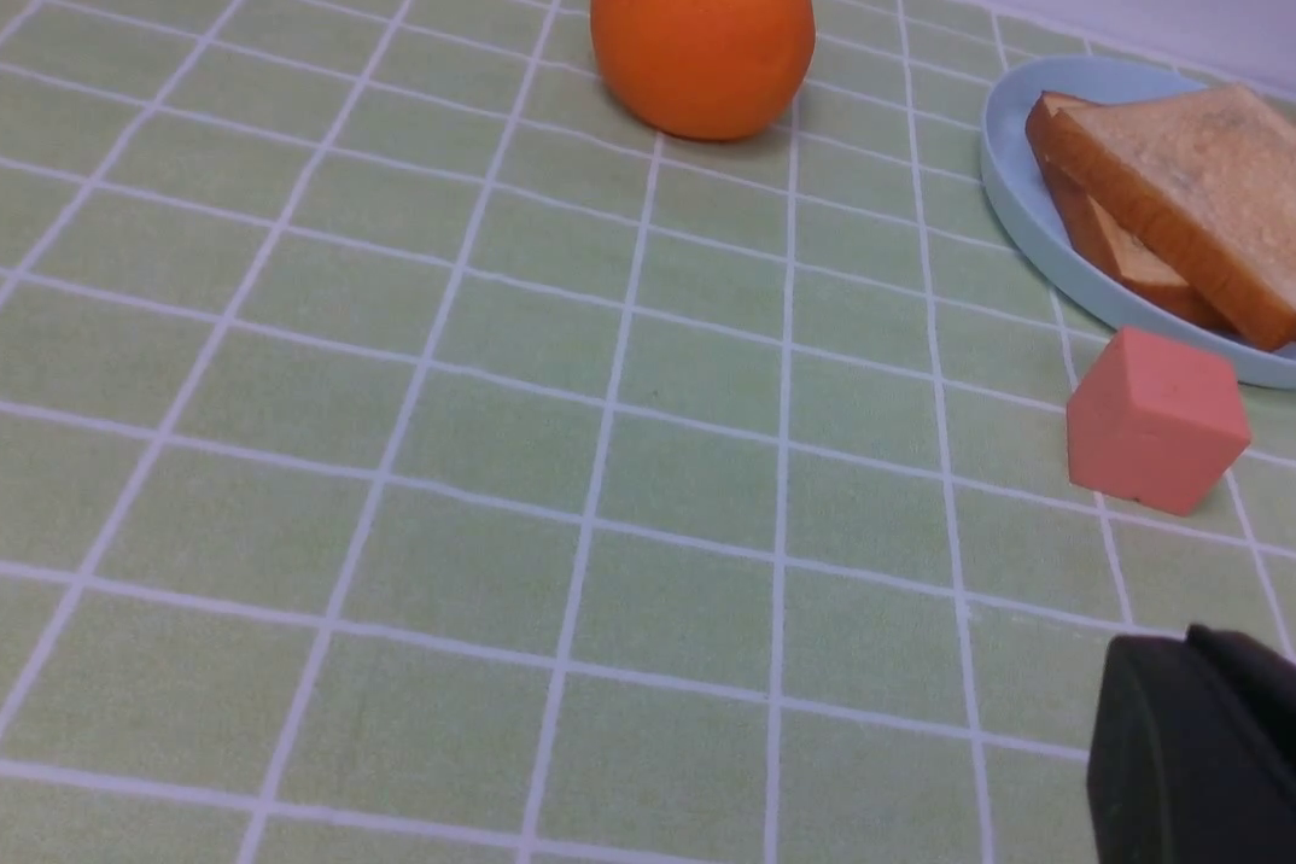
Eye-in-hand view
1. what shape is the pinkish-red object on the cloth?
It's a cube.
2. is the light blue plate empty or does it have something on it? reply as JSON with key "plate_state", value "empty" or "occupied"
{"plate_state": "occupied"}
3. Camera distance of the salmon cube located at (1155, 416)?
Roughly 29.3 cm.
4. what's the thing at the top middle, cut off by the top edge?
a round orange object, looks like an orange
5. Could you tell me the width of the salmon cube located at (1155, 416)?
Maybe 5.0 cm.
